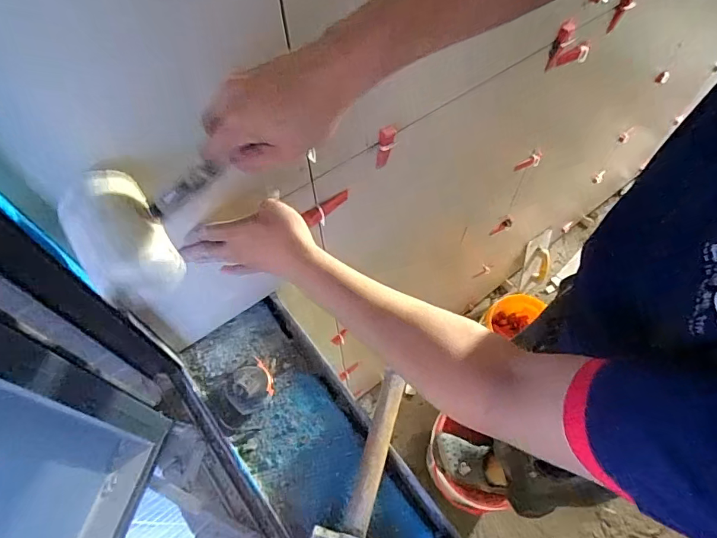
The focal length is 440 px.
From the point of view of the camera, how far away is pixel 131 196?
384 mm

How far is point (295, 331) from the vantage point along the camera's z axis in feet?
2.327

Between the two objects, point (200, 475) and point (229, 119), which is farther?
point (200, 475)

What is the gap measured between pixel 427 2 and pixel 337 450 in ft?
1.762

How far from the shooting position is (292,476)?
1.950 ft

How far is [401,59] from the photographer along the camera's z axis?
0.341 m

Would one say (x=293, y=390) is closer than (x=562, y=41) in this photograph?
Yes

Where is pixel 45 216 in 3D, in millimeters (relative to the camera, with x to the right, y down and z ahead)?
(-271, -46, 388)

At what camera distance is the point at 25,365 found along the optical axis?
37.0 cm

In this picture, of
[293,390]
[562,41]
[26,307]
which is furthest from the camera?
[562,41]

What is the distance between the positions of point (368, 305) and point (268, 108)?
18.9 centimetres

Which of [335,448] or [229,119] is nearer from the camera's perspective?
[229,119]

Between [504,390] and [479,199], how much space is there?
0.903 meters

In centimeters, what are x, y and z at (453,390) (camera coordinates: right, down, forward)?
(7.7, 9.9, 34.9)

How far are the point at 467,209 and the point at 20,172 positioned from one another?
3.245ft

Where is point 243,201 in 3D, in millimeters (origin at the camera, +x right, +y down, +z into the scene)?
(-143, -84, 550)

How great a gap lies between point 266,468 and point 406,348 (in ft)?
1.123

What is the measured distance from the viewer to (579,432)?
261mm

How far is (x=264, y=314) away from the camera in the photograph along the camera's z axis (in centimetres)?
72.3

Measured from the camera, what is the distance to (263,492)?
0.584 metres

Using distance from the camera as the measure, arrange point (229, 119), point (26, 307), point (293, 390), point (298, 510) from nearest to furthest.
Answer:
point (229, 119) < point (26, 307) < point (298, 510) < point (293, 390)

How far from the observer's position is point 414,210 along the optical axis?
1.086m

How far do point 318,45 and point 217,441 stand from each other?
1.742 feet
